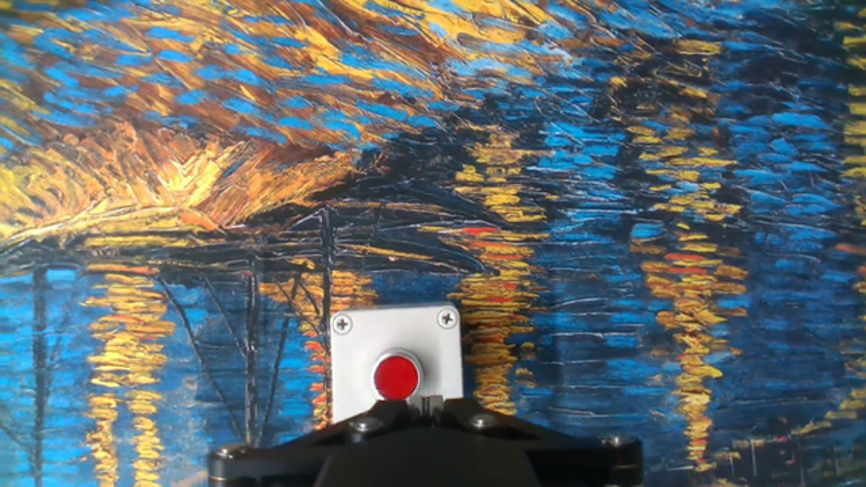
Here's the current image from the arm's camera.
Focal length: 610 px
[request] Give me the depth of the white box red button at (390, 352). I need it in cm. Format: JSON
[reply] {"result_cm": 31.1}
